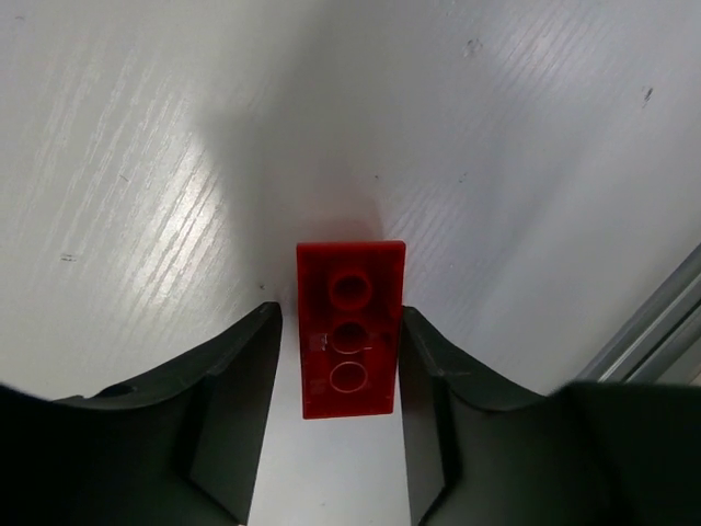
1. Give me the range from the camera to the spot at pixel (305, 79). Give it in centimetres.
12.3 centimetres
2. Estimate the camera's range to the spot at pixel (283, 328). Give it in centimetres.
15.7 centimetres
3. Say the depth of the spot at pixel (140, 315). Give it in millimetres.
148 millimetres
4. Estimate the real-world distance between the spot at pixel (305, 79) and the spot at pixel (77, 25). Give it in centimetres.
6.1 centimetres
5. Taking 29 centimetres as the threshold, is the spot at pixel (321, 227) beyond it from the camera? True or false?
false
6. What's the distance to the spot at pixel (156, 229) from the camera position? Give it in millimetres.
137 millimetres
